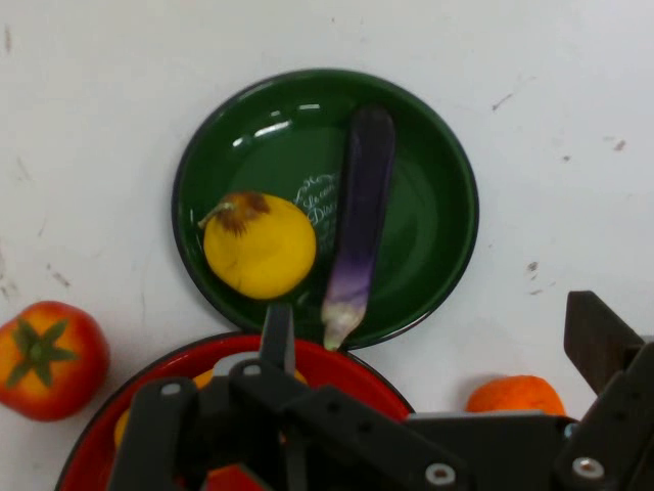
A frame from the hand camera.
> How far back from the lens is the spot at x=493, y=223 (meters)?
0.480 metres
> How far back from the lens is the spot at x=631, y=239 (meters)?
0.479 metres
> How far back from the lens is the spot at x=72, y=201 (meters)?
0.475 metres
